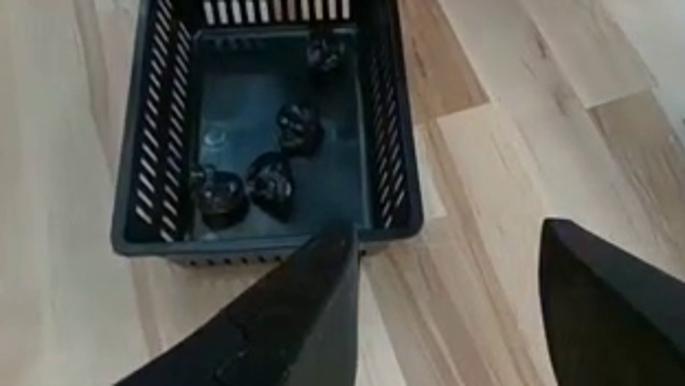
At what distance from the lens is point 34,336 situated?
0.302 metres

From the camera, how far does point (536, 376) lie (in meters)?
0.290

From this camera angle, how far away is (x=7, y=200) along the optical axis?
0.330 meters

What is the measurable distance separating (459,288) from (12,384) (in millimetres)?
183

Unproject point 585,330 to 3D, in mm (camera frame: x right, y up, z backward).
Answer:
(29, -16, -85)

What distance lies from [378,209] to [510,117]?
0.083m

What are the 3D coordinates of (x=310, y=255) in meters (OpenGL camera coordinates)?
(-0.004, -0.008, -0.092)

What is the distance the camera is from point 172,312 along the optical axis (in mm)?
306

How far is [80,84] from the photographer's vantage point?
14.07 inches

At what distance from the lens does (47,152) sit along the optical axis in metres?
0.340

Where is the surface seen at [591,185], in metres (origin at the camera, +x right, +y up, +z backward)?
(0.117, 0.004, -0.329)

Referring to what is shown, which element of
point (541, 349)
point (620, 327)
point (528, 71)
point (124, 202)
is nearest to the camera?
point (620, 327)

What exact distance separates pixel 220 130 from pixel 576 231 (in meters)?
0.262

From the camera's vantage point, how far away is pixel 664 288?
79mm

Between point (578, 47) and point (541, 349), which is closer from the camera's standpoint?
point (541, 349)

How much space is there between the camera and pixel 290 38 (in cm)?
36.4

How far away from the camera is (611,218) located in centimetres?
32.0

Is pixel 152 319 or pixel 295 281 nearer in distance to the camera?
pixel 295 281

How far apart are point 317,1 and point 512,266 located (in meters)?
0.161

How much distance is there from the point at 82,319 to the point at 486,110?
204 mm

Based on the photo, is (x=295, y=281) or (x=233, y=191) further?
(x=233, y=191)

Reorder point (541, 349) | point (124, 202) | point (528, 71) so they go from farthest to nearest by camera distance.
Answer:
point (528, 71)
point (541, 349)
point (124, 202)

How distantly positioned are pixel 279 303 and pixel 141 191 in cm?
21.8
